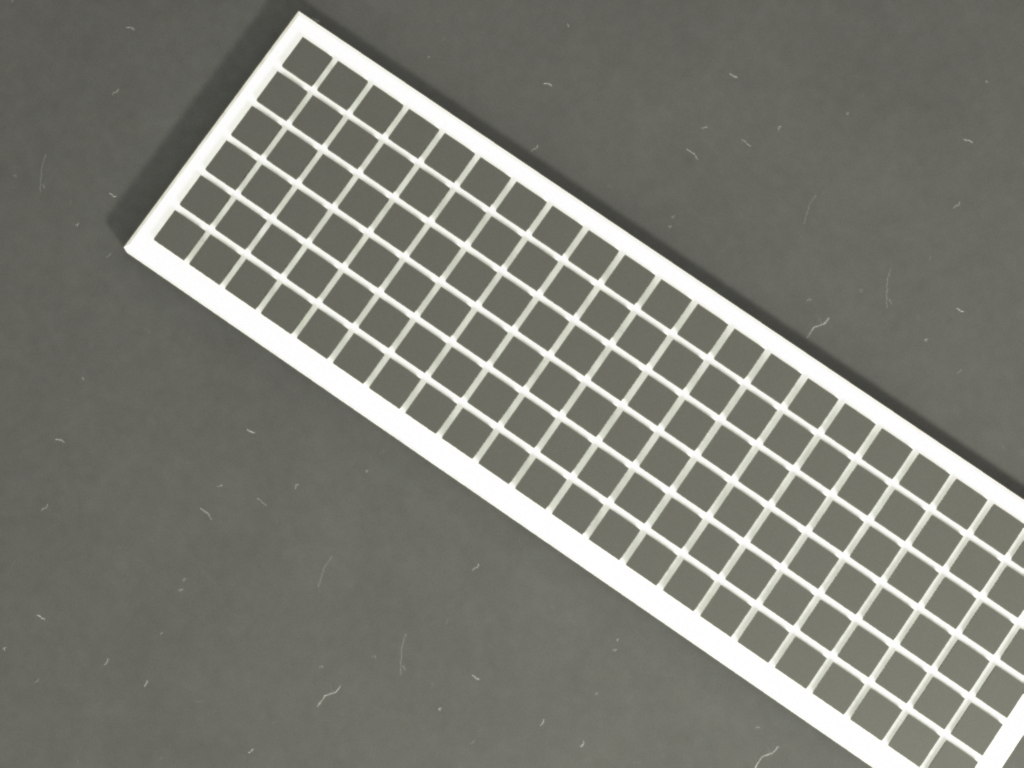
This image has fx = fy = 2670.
Straight-line distance, the point at (x=419, y=426) to the keyboard @ (x=607, y=404): 0.08m.
Seen from the camera, the keyboard @ (x=607, y=404) lies at a depth of 1.14m.
The actual distance between the point at (x=180, y=174) and the point at (x=867, y=329) is close to 0.31m.
The point at (x=419, y=426) has a depth from the camera of 1.14m.
